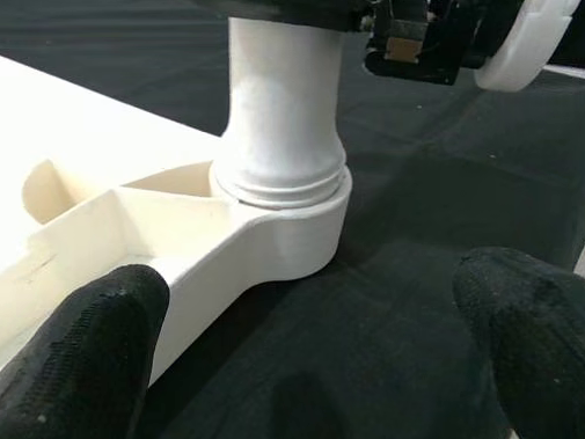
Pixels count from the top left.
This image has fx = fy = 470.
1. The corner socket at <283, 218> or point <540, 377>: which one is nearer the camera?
point <540, 377>
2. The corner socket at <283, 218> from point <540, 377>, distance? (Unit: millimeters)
109
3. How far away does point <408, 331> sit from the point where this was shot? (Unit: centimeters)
19
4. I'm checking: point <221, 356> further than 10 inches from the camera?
no
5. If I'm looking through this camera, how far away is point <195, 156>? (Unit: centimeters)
21
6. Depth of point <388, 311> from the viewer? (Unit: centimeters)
19
